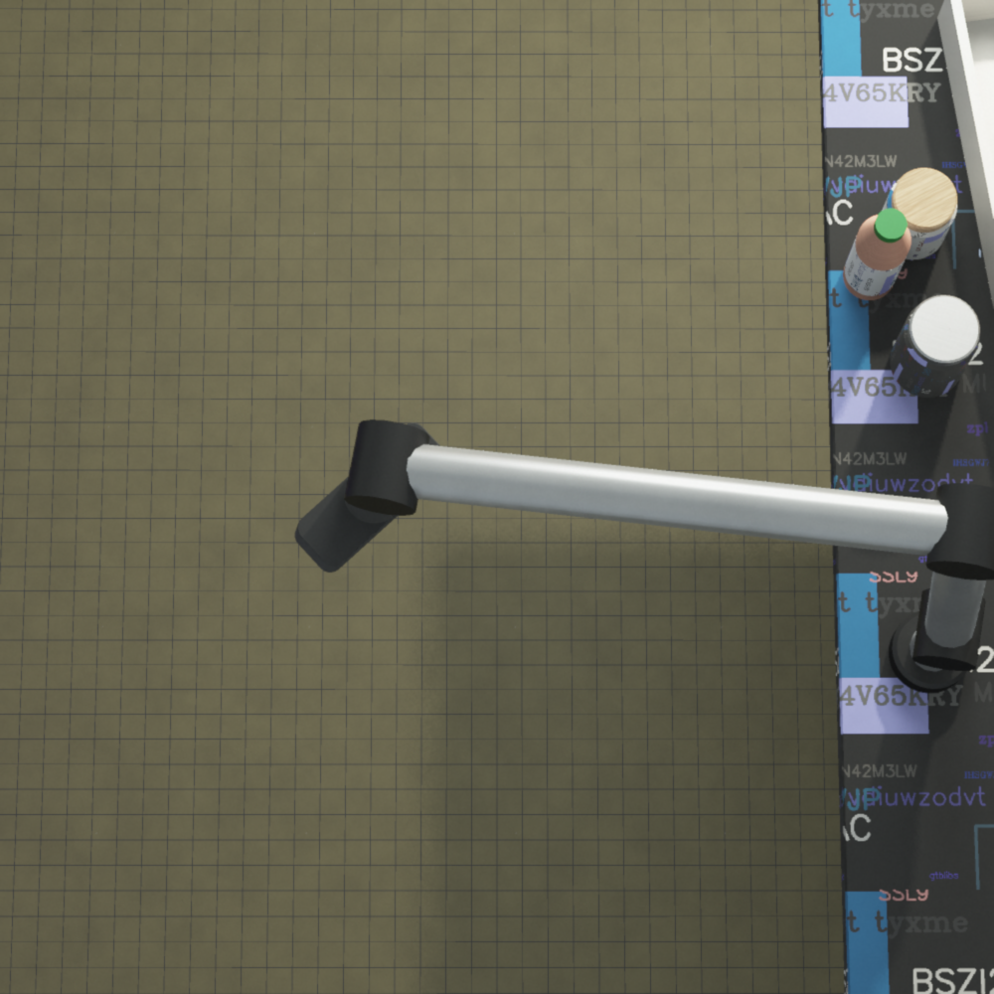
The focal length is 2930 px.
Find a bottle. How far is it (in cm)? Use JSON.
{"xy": [877, 254], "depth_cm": 277.6}
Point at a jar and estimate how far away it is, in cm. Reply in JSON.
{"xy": [934, 346], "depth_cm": 275.8}
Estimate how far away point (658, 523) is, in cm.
233.4
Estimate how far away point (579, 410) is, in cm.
376.6
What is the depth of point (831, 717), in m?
3.678
